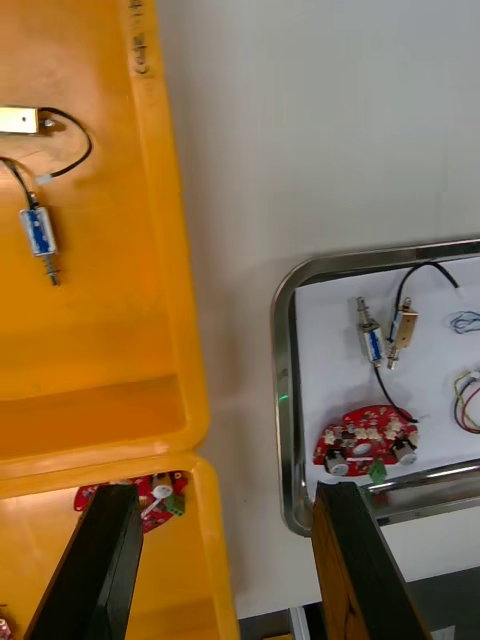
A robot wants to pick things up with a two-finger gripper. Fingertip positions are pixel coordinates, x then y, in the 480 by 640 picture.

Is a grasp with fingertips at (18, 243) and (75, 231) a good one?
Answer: Yes

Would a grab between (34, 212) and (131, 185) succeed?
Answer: No

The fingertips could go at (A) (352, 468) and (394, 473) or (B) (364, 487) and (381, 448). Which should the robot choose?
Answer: A

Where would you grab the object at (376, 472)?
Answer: [[359, 467], [389, 469]]

